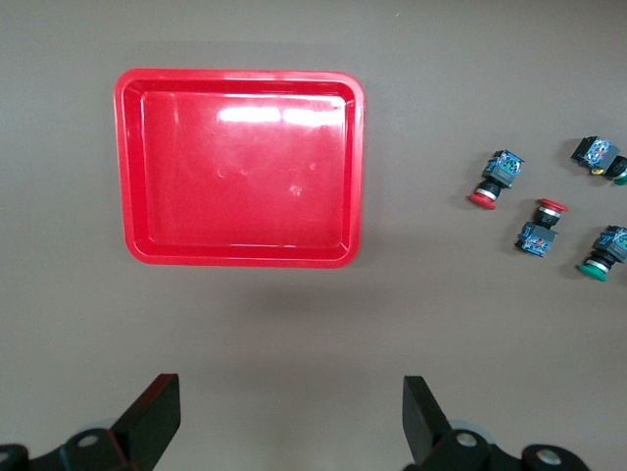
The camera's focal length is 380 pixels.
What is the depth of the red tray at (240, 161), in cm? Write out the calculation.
Actual span ≈ 32.9 cm
Edge pixels: (120, 165), (361, 170)
Apparent span = √((361 - 120)² + (170 - 165)²) = 241 px
Depth = focal length × actual span / apparent span = 380 × 32.9 / 241 = 51.9 cm
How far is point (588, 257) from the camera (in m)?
0.565
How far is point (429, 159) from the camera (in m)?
0.539
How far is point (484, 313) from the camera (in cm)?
58.4
